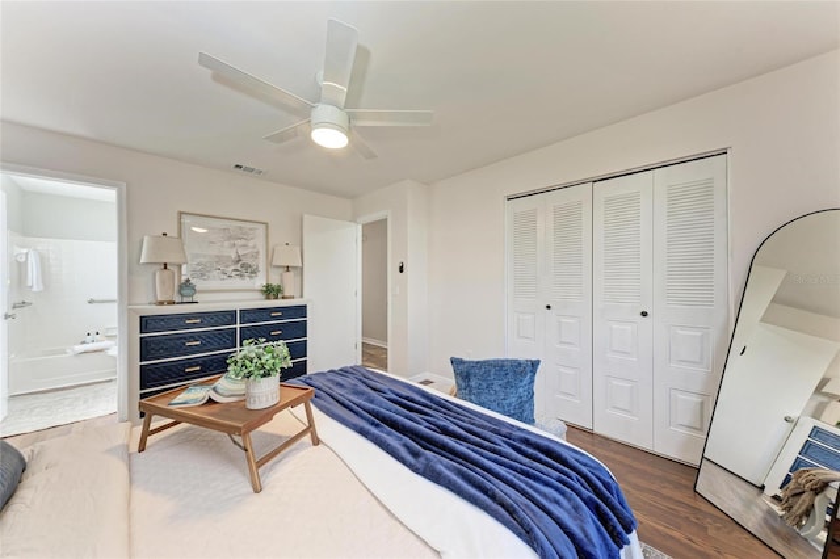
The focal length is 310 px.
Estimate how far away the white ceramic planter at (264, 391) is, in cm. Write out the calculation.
Opposite edges: (262, 377), (262, 409)
True size ≈ 13.1 cm
Apparent size = 409 − 377 = 32 px
Depth = focal length × true size ÷ apparent size = 310 × 13.1 ÷ 32 = 126.9 cm
